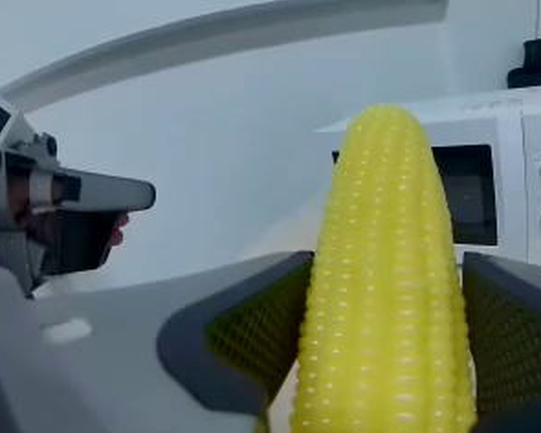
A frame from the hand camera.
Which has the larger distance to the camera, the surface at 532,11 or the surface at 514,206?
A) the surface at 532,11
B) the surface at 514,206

A

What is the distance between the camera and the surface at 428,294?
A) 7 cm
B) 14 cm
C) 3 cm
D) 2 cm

A

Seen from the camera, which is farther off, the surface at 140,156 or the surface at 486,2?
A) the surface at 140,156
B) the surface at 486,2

A

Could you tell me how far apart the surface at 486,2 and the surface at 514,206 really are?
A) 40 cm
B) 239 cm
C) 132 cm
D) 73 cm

C

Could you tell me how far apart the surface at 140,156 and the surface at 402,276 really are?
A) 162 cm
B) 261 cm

A

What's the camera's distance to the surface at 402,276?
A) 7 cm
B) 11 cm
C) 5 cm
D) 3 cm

A

